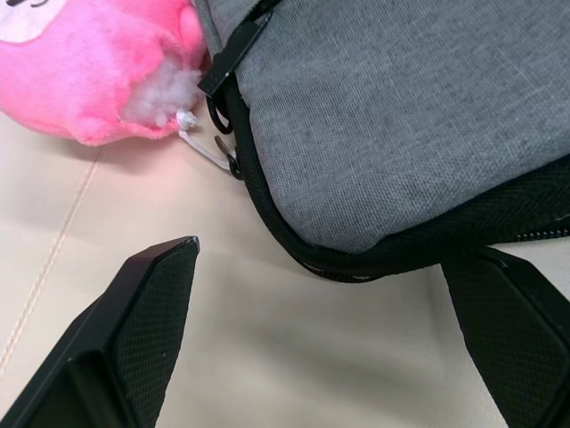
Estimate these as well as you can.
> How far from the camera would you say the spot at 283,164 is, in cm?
About 10.0 cm.
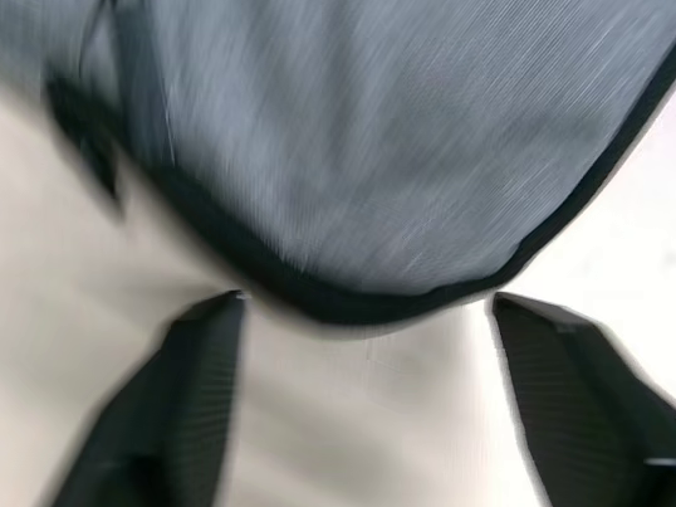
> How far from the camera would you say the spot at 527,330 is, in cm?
About 8.6 cm.
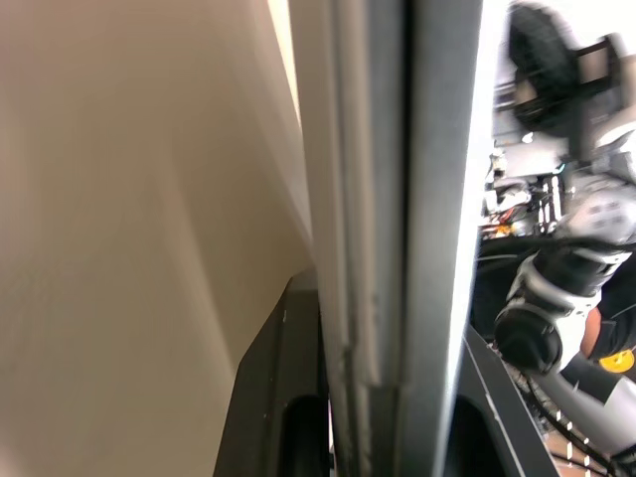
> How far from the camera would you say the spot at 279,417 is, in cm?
About 5.9 cm.
